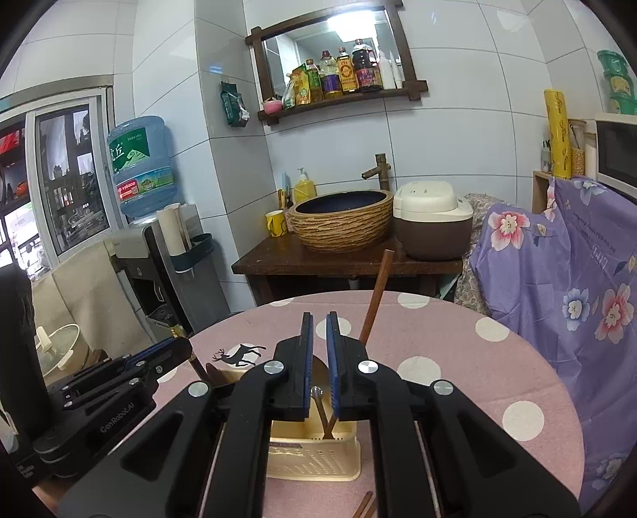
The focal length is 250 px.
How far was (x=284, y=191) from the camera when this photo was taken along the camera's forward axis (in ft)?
3.723

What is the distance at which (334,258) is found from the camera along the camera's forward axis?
771 mm

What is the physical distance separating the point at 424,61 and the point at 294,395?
3.869 feet

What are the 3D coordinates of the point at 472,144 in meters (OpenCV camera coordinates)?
(0.657, -0.483, 0.816)

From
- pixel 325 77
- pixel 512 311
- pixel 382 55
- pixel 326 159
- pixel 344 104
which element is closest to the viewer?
pixel 512 311

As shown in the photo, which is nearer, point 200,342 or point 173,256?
point 200,342

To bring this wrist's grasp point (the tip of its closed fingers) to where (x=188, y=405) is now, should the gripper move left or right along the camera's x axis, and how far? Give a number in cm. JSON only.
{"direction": "left", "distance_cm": 3.8}

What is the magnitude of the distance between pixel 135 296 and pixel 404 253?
1118 millimetres

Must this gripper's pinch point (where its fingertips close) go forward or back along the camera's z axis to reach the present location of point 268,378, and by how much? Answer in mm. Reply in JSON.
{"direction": "back", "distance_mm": 61}

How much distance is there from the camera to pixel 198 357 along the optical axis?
43.9cm

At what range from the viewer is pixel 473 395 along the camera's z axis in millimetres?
257

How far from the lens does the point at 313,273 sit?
0.773 metres

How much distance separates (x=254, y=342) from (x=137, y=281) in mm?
754

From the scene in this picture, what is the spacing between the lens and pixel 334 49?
0.807 meters

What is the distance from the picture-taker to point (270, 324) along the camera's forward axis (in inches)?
20.39

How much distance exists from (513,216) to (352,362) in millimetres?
702

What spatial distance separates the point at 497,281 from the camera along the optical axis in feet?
1.746

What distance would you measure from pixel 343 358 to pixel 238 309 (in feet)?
3.605

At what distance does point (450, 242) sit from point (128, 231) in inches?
42.53

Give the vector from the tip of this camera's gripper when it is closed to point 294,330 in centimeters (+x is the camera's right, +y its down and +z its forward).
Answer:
(-5.1, 11.3, 35.6)

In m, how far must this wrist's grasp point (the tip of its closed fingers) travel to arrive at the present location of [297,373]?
0.055

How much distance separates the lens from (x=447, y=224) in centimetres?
55.2

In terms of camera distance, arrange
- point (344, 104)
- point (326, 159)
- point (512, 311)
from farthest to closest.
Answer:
1. point (326, 159)
2. point (344, 104)
3. point (512, 311)

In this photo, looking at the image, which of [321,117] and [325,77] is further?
[321,117]

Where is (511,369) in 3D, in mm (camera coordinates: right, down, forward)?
(304, 177, 266)

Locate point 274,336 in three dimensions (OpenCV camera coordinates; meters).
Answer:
(-0.092, 0.161, 0.478)
